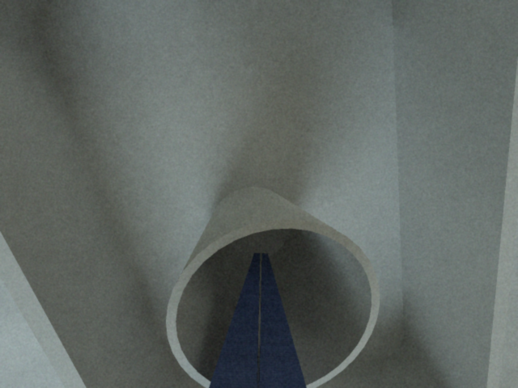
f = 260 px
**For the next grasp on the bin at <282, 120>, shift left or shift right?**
right

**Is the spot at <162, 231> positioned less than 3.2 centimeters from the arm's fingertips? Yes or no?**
no

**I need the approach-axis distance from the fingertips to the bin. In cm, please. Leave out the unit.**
6.2

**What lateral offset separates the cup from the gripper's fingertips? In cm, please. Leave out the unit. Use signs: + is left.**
-2.3

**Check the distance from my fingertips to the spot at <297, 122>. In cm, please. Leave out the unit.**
8.0

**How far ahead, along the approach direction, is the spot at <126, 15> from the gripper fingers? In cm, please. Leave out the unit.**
6.6

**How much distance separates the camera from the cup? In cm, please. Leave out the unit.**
13.6

